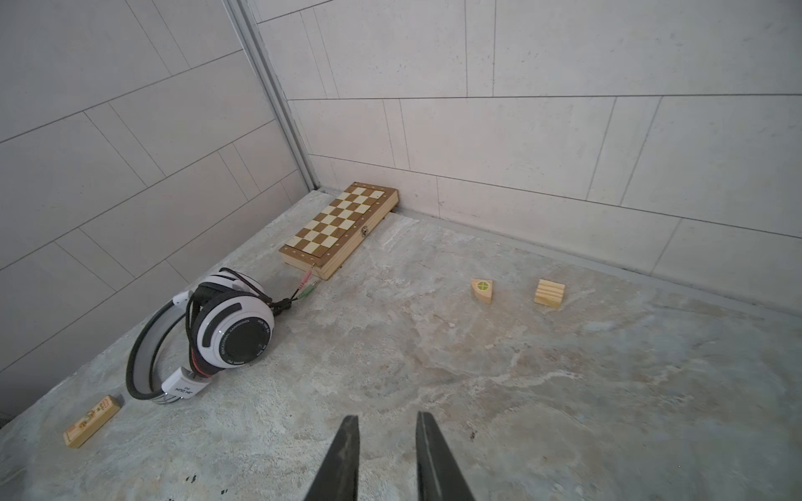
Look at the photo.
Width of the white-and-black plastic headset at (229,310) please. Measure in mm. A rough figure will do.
233mm
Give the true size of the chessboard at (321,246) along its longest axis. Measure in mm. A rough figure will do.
240mm
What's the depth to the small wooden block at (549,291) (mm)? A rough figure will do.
367mm
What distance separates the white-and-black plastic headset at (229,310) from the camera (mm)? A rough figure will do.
366mm
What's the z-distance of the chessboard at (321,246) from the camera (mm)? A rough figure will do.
517mm
